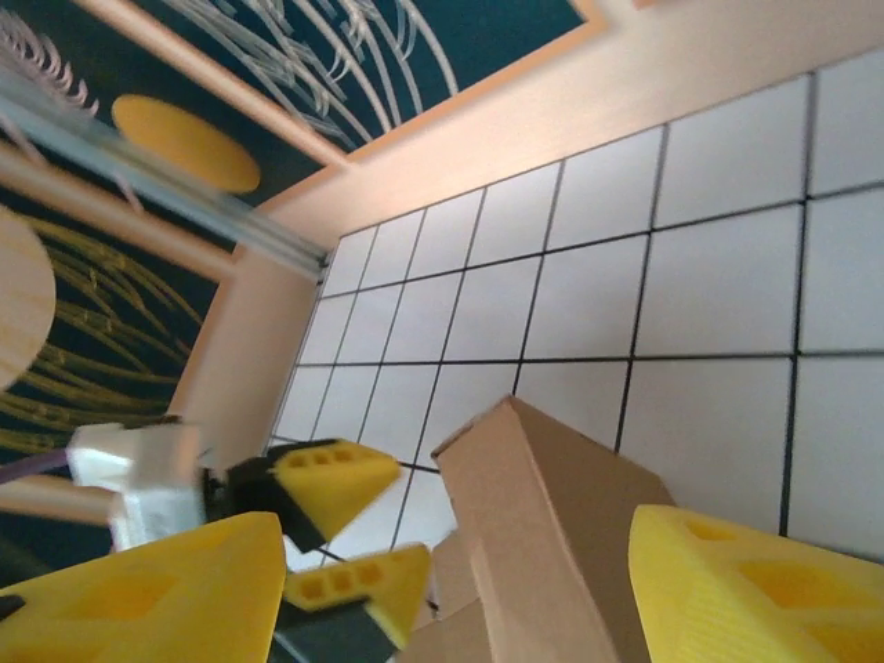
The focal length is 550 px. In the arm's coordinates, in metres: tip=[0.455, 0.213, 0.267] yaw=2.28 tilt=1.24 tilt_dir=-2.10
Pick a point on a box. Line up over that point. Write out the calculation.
Box: at (544, 500)
Where the gripper would land: (852, 660)
Offset right in the image ≈ -0.047 m
Offset up in the image ≈ 0.045 m
Image right, in the arm's axes = (cos(yaw), sin(yaw)) = (cos(2.28), sin(2.28)) = (-0.651, 0.759)
Image up, in the arm's axes = (-sin(yaw), cos(yaw)) = (-0.759, -0.651)
Move = offset right · image right + offset up · image up = -0.047 · (-0.651, 0.759) + 0.045 · (-0.759, -0.651) = (-0.004, -0.065) m
New position = tip + move = (0.455, 0.213) + (-0.004, -0.065) = (0.451, 0.148) m
Length of the move = √((-0.004)² + (-0.065)²) = 0.065 m
Already lined up (within 0.02 m)? 0.065 ≥ 0.02, so no
